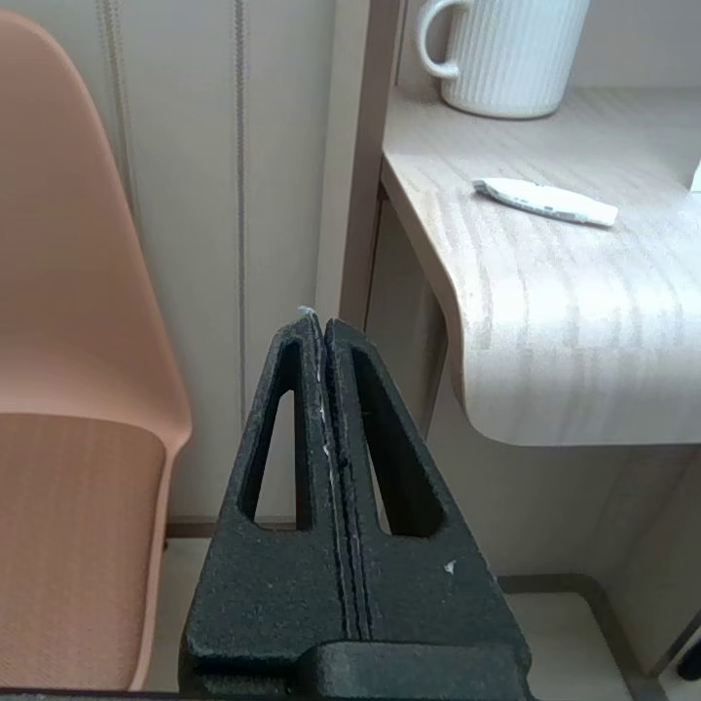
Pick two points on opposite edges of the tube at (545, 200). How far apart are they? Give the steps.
Physical span ~ 7.4 cm
Endpoints: (473, 183), (616, 218)
Span in pixels = sqrt((616 - 473)**2 + (218 - 183)**2) = 147 px
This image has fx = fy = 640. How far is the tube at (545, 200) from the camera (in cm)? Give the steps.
Depth = focal length * physical span / span in pixels = 640 * 7.4 / 147 = 32.2 cm
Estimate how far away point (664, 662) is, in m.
0.74
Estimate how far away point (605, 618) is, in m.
0.84
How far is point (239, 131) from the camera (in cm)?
61.4
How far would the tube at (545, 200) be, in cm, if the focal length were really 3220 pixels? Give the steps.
Depth = focal length * physical span / span in pixels = 3220 * 7.4 / 147 = 162.1 cm
